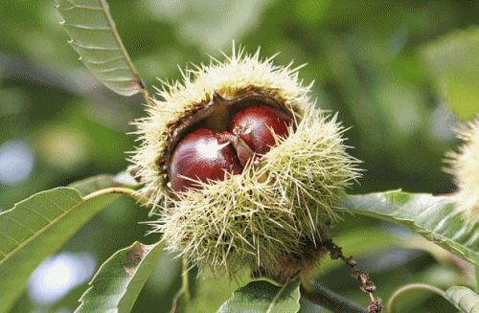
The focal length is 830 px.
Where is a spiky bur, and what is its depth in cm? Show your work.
Location: (264, 186)
Edge pixels: (195, 67), (303, 272)
Span in the image = sqrt((303 - 195)^2 + (272 - 67)^2) = 232 px
Physical span ≈ 6.8 cm
Distance from the camera = focal length * physical span / span in the image = 830 * 6.8 / 232 = 24.3 cm
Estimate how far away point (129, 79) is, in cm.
27.9
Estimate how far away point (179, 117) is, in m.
0.26
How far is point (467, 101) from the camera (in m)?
0.31
